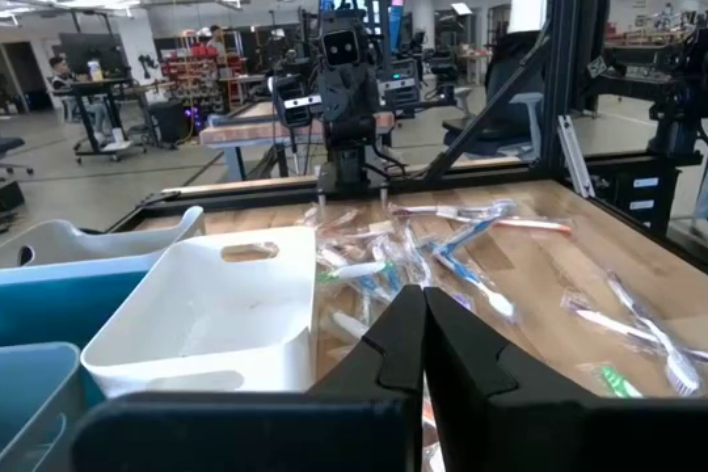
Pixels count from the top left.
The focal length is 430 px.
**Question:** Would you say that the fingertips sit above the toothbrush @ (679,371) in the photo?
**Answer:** Yes

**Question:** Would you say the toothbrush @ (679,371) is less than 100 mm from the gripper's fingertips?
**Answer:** No

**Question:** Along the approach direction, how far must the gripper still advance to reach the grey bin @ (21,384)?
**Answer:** 132 mm

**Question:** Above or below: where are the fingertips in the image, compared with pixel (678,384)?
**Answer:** Above

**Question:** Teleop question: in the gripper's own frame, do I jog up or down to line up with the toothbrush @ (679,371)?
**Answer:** Down

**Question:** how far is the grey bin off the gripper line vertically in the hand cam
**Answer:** Down 131 mm

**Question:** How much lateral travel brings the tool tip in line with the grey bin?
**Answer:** Left 251 mm

